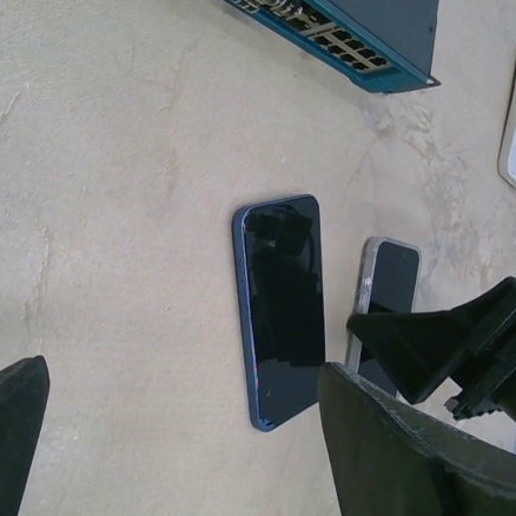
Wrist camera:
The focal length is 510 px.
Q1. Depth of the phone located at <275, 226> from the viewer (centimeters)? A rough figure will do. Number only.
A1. 31

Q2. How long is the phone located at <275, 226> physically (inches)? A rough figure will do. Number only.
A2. 6

